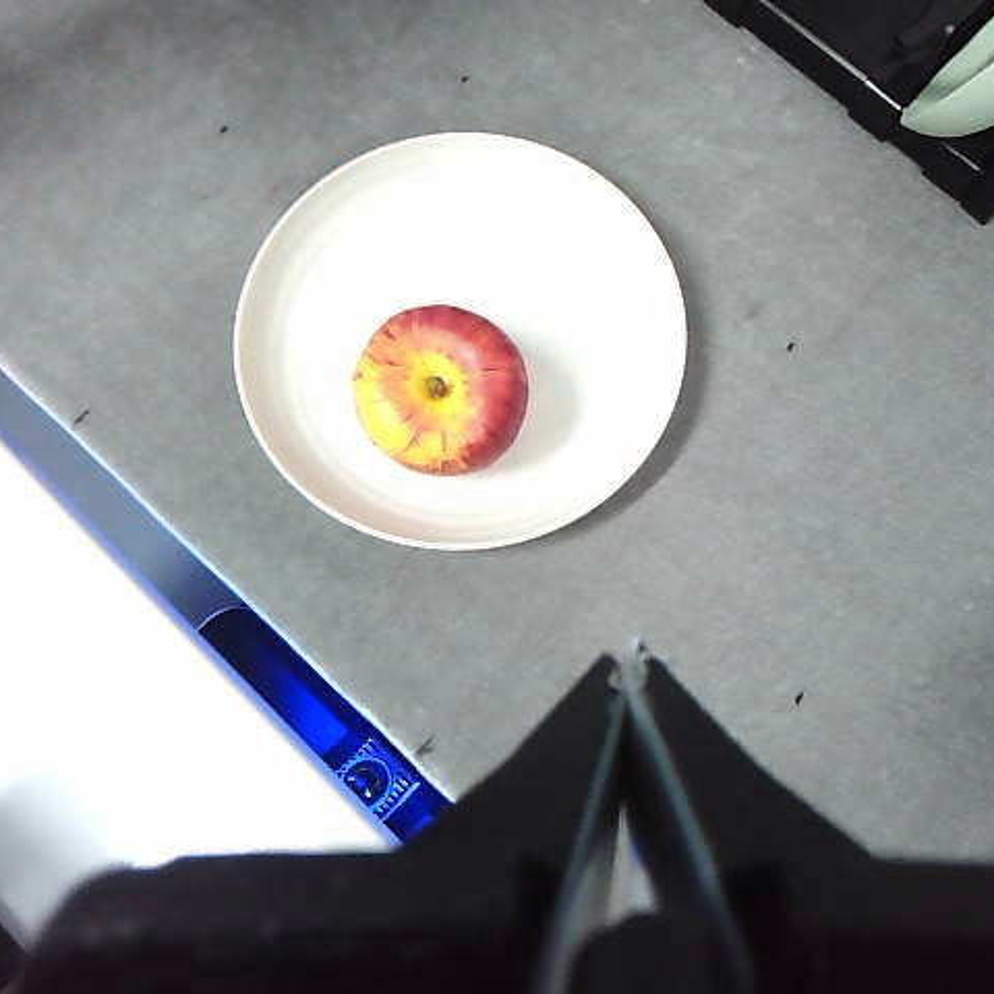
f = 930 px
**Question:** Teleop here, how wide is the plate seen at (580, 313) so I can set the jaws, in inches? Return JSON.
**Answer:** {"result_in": 7.9}

